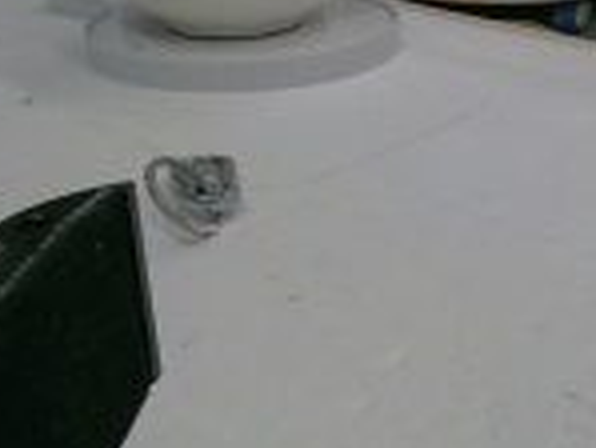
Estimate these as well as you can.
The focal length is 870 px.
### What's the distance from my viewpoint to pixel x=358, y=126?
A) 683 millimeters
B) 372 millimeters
B

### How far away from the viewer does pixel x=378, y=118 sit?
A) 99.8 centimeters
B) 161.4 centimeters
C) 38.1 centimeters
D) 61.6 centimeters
C

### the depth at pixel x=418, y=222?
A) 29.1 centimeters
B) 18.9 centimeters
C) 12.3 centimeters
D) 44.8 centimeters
A

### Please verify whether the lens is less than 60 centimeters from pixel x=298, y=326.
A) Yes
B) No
A

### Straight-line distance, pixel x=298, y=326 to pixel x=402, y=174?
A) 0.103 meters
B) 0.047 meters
A

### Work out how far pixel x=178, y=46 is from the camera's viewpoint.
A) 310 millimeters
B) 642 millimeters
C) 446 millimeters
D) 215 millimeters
C

